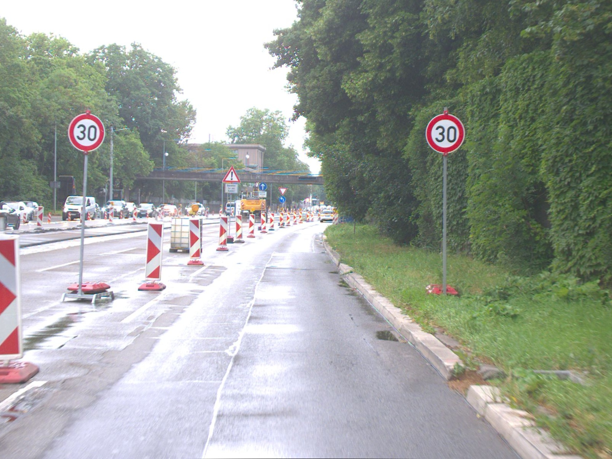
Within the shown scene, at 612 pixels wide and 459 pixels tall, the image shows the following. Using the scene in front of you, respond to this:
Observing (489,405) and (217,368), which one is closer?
(489,405)

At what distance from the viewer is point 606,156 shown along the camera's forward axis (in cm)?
2034

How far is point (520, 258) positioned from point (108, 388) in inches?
580

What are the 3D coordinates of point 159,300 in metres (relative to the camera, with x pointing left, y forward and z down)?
(2.42, 21.58, 1.16)

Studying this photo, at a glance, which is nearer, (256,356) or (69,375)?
(69,375)

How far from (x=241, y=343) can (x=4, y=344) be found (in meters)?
4.23

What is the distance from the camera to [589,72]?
2089cm

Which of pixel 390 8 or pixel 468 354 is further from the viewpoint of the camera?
pixel 390 8

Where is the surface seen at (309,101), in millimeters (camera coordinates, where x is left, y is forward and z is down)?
(-127, 45950, -4471)

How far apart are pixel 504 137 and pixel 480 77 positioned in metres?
7.80

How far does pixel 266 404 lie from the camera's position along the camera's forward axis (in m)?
10.1

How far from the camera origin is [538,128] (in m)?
25.5

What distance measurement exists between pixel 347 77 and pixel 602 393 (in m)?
34.7

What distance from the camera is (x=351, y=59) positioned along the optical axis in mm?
42024

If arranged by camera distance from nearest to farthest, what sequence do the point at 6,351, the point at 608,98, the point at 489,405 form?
the point at 489,405
the point at 6,351
the point at 608,98

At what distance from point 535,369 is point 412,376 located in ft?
3.71

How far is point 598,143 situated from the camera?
2061 centimetres

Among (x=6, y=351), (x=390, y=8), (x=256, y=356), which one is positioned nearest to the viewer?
(x=6, y=351)

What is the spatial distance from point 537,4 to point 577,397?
14.2 metres

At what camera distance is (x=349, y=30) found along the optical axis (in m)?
41.5

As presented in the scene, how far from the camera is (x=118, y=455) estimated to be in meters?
8.10

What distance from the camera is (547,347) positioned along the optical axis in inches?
530

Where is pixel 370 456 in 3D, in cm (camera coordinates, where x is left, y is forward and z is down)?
(-40, 817, 141)
